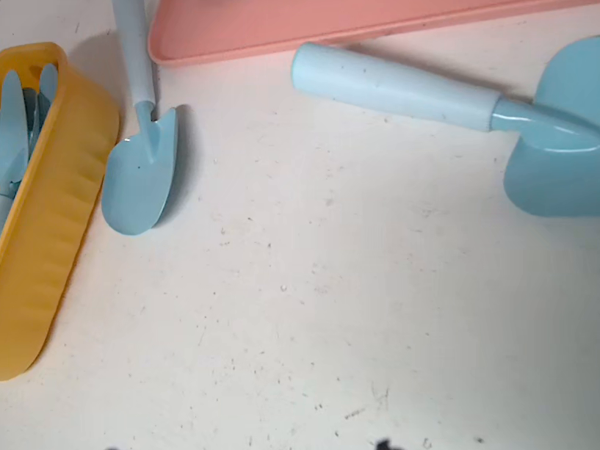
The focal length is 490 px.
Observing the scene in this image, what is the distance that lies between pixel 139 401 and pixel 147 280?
69 millimetres

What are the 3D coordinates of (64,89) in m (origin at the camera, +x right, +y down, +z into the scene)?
(-0.163, -0.087, 0.322)

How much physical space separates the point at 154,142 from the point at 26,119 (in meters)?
0.12

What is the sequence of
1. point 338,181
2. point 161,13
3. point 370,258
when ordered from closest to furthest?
point 370,258 < point 338,181 < point 161,13

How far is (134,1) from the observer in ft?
1.33

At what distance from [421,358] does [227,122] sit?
18.2 cm

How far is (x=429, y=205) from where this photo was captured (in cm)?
23.6

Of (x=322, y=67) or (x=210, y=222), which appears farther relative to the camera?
(x=210, y=222)

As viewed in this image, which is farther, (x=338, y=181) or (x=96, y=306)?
(x=96, y=306)

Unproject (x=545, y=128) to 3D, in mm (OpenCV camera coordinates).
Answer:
(99, -37, 212)

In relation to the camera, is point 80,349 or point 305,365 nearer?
point 305,365

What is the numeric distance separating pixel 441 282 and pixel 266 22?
0.643 feet

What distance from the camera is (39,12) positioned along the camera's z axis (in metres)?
0.53

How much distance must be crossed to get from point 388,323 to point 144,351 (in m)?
0.16

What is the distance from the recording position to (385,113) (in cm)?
26.1

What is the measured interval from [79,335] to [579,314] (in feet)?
0.97

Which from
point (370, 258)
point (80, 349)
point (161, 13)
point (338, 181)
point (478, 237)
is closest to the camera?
point (478, 237)

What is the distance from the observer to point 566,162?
20.9 centimetres

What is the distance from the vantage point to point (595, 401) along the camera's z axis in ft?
0.62

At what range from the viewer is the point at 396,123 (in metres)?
0.26

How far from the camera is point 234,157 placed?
0.31 meters

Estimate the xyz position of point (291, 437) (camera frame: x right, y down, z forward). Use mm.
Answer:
(-5, 92, 240)

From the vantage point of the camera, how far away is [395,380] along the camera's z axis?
0.733 feet
